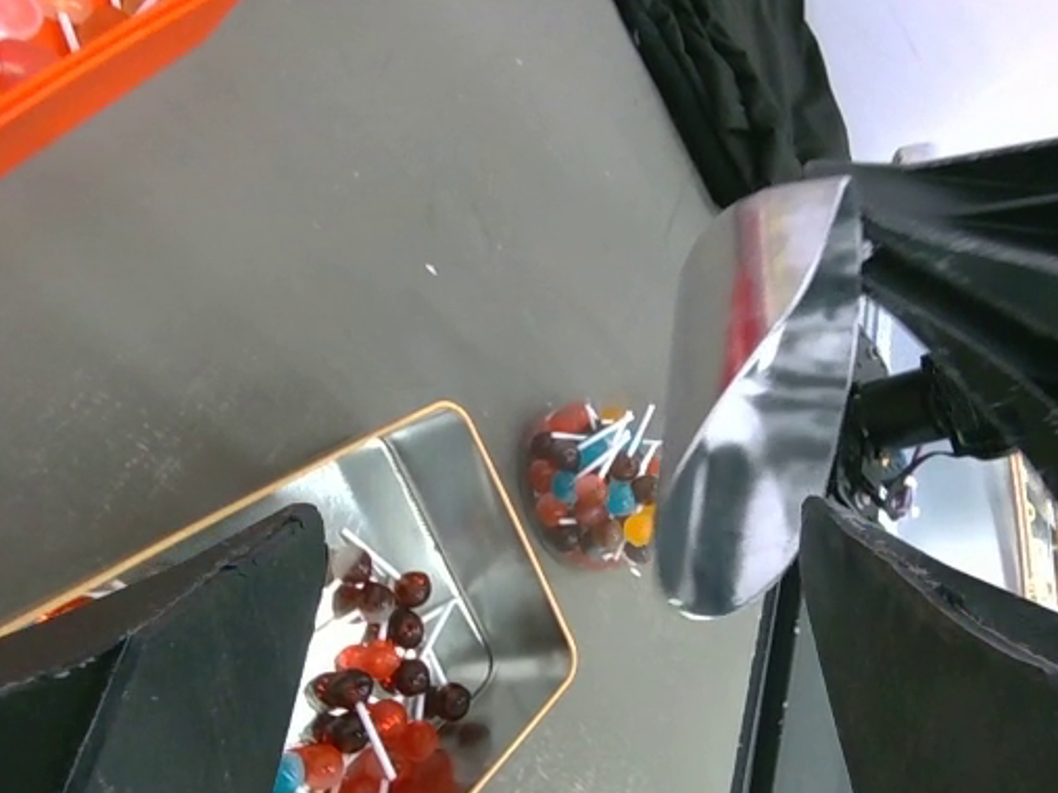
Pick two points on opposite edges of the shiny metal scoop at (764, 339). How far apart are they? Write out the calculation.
True span ≈ 8.8 cm
Edges: (734, 610), (782, 185)
Span in pixels = √((782 - 734)² + (610 - 185)²) = 428 px
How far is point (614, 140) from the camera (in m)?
0.525
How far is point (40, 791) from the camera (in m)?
0.070
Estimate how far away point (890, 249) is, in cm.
20.1
